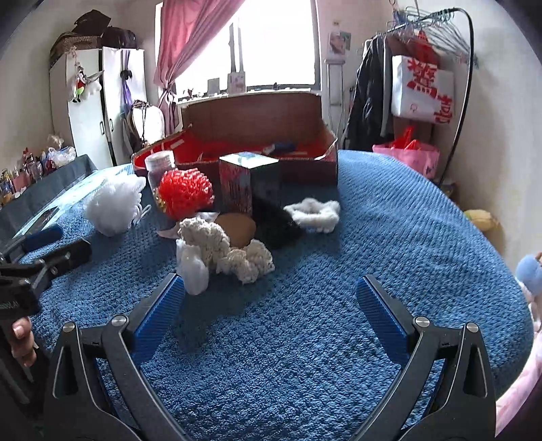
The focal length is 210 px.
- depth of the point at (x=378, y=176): 33.4 cm
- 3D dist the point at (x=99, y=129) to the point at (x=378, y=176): 203.2 cm
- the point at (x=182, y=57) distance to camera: 155.2 cm
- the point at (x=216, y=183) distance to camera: 32.6 cm
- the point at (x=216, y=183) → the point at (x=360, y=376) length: 31.2 cm
